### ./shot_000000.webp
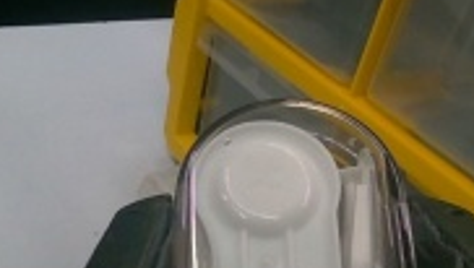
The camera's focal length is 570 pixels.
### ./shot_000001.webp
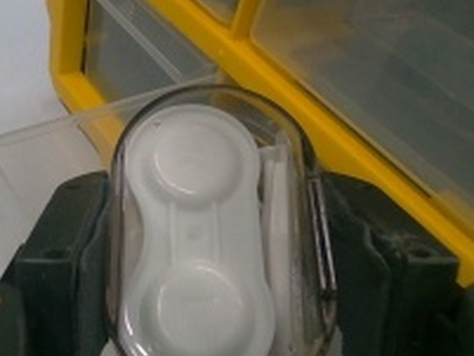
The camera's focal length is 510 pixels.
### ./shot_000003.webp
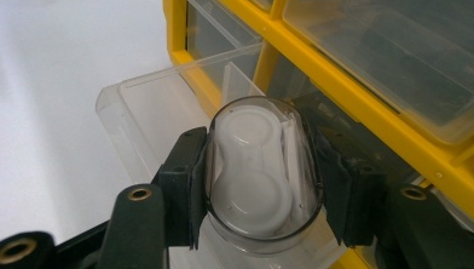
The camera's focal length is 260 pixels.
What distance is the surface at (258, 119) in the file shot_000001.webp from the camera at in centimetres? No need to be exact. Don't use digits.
Ten centimetres.
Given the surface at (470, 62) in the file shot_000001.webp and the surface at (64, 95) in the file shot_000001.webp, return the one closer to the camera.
The surface at (470, 62) in the file shot_000001.webp.
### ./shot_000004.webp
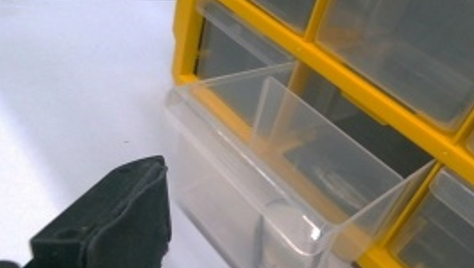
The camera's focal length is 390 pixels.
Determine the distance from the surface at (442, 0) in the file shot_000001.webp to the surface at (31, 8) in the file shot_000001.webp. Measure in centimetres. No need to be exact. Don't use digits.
Thirty-five centimetres.
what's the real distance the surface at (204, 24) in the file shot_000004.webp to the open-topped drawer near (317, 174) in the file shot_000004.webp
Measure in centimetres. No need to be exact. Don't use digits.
Eighteen centimetres.
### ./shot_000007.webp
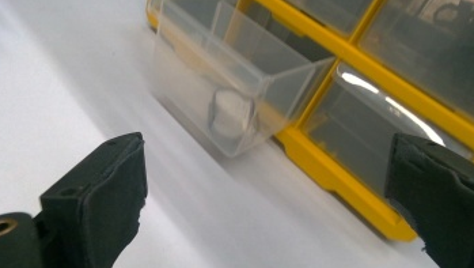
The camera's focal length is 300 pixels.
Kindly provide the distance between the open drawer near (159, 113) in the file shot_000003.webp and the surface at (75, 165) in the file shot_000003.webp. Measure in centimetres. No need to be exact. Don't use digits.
Eight centimetres.
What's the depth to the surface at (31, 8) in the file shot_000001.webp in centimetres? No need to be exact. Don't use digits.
Forty centimetres.
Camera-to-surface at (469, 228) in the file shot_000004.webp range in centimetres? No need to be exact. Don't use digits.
Twenty centimetres.
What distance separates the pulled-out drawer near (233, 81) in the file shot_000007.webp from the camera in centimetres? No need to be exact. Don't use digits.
Nineteen centimetres.
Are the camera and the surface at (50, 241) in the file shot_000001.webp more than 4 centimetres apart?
Yes.
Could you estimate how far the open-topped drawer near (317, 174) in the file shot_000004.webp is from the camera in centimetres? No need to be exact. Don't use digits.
Twenty-five centimetres.
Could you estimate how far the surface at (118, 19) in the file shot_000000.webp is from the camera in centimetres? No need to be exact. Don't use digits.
Sixty-three centimetres.
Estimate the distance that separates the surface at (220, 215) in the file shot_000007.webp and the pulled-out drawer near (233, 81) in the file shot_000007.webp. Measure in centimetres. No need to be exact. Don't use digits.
Ten centimetres.
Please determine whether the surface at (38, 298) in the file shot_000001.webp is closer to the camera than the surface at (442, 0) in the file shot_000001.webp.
Yes.
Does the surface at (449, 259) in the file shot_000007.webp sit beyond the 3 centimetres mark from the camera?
Yes.
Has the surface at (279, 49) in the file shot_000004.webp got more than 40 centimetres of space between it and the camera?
No.
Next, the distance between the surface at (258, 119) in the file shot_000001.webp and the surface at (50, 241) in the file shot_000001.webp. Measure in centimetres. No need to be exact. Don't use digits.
Four centimetres.
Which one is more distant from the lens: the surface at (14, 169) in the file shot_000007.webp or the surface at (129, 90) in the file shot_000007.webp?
The surface at (129, 90) in the file shot_000007.webp.
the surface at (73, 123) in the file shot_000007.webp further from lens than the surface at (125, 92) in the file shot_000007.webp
No.
